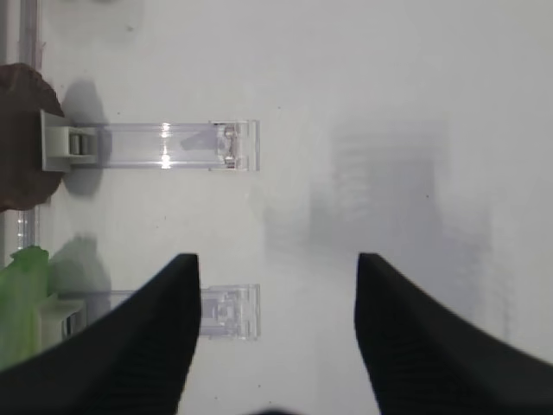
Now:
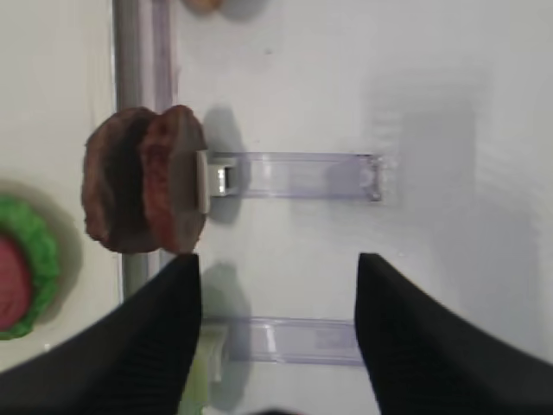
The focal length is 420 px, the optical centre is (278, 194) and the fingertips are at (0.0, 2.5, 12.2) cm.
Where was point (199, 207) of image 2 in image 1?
[42, 167]
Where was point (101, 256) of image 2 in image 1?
out of view
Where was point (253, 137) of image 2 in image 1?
[114, 110]
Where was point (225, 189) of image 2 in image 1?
[73, 152]
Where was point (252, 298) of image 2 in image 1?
[113, 271]
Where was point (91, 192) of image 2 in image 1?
out of view
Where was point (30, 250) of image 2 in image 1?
out of view
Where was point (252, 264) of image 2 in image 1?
[113, 236]
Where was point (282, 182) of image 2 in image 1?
[142, 152]
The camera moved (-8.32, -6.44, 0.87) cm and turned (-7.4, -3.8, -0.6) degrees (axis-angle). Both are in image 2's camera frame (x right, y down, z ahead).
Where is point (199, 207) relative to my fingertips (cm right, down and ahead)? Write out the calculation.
Same point in image 1: (42, 167)
Lens distortion: small
Corrected for the turn = (42, 167) rotated by (7.4, 3.8, 0.6) degrees = (74, 111)
Disparity in x = 74 - 199 = -125 px
Pixels from centre = 74 - 278 = -204 px
Depth = (focal length × move right - pixels from centre × move ahead) / disparity = (420 × (-8.32) - (-204) × 0.87) / (-125) = (-3494.4 - (-177.48)) / (-125) = -3316.92 / (-125) = 26.5 cm
Right of the camera = (x - centre x) × depth / focal length = (199 - 278) × 26.5 / 420 = -5.0 cm
Down from the camera = (y - centre y) × depth / focal length = (207 - 194) × 26.5 / 420 = 0.8 cm
From the fingertips = (right, down, depth) - fingertips = (-5.0, 0.8, 26.5) - (0.0, 2.5, 12.2) = (-5.0, -1.7, 14.3) cm
If I closed now, would that point be between the fingertips? no
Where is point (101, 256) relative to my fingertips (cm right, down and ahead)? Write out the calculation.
Same point in image 1: out of view, so can't triangulate
Depth ≈ 32.2 cm
Right of the camera = (x - centre x) × depth / focal length = (101 - 278) × 32.2 / 420 = -13.6 cm
Down from the camera = (y - centre y) × depth / focal length = (256 - 194) × 32.2 / 420 = 4.8 cm
From the fingertips = (right, down, depth) - fingertips = (-13.6, 4.8, 32.2) - (0.0, 2.5, 12.2) = (-13.6, 2.3, 20.0) cm
If I closed now, would that point be between the fingertips? no
